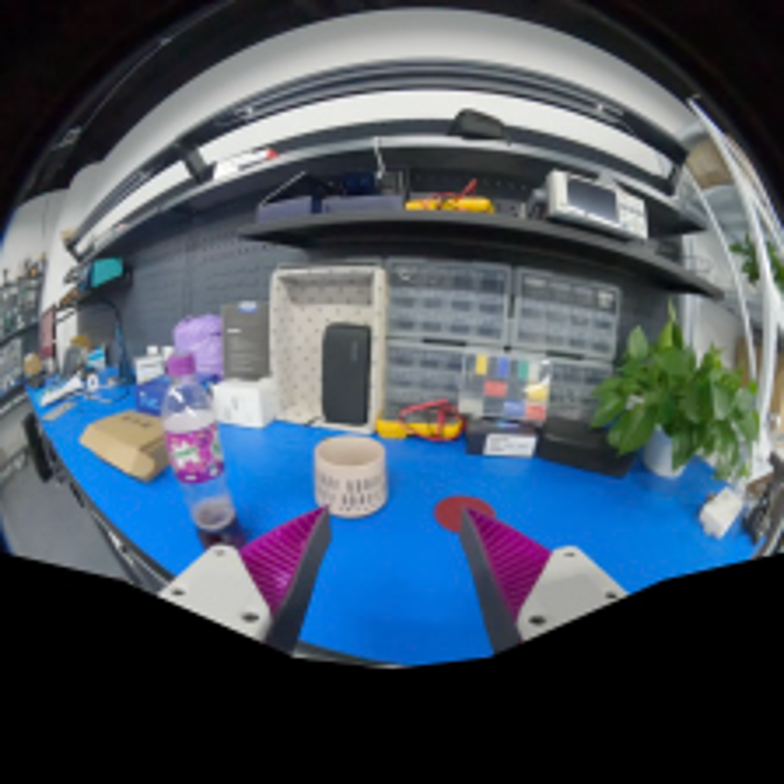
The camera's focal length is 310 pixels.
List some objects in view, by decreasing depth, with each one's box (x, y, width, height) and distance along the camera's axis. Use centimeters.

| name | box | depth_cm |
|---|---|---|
| white small box | [133, 357, 31, 28] | 85.3 |
| purple plastic bag | [175, 315, 49, 63] | 70.2 |
| clear plastic organizer | [385, 340, 81, 80] | 69.7 |
| beige fabric storage box | [270, 266, 118, 168] | 68.4 |
| white small box | [214, 378, 66, 49] | 63.7 |
| clear plastic organizer | [550, 360, 62, 60] | 63.3 |
| clear plastic organizer | [388, 259, 123, 87] | 63.1 |
| black power bank | [322, 322, 49, 105] | 61.1 |
| clear plastic organizer | [458, 350, 95, 74] | 60.6 |
| clear plastic organizer | [511, 270, 109, 90] | 59.7 |
| red round coaster | [434, 497, 60, 35] | 40.2 |
| beige ceramic cup | [315, 438, 73, 80] | 36.2 |
| plastic drink bottle | [161, 354, 84, 192] | 23.4 |

